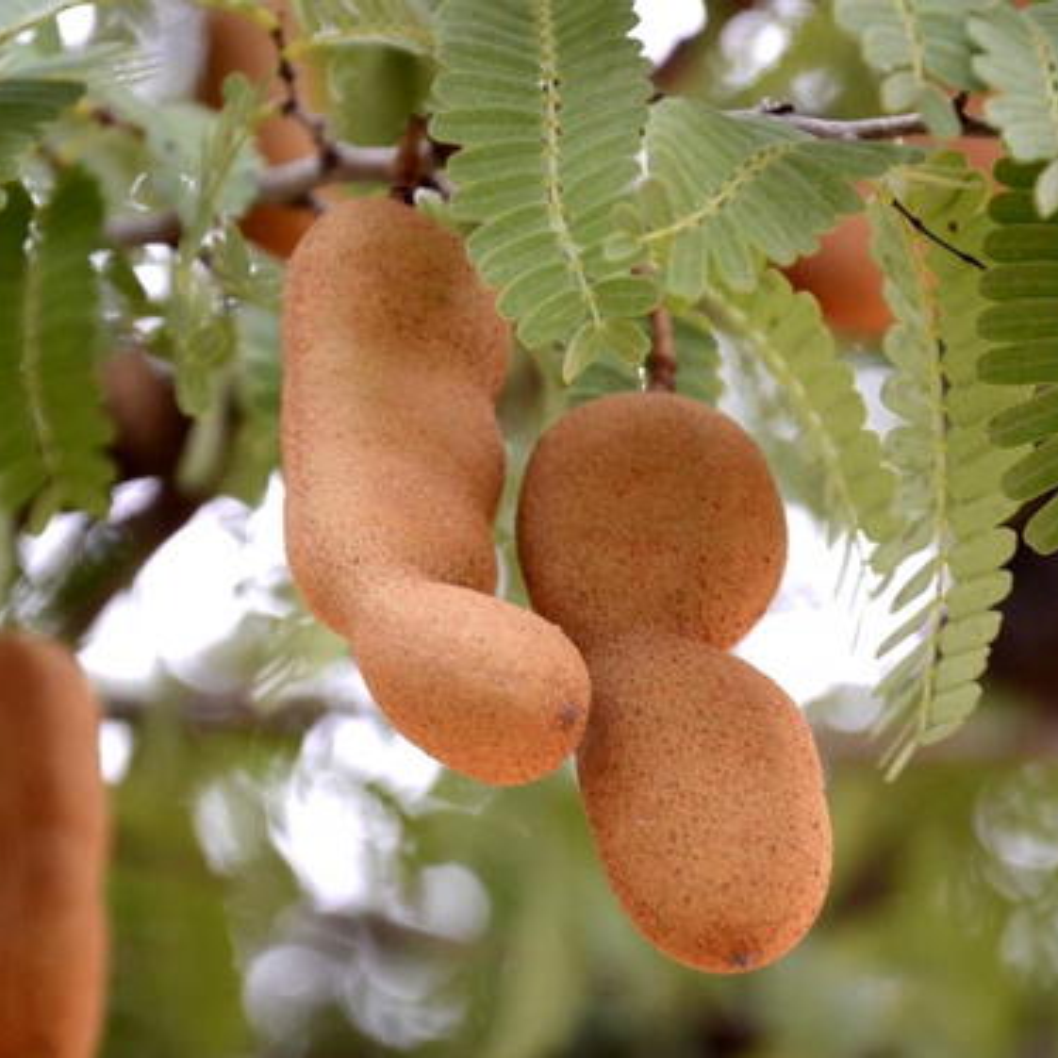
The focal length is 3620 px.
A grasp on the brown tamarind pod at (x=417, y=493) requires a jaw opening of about 0.03 m.
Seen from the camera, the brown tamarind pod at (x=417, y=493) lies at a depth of 0.45 m.
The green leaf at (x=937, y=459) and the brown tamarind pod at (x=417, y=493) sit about 0.08 m from each other.
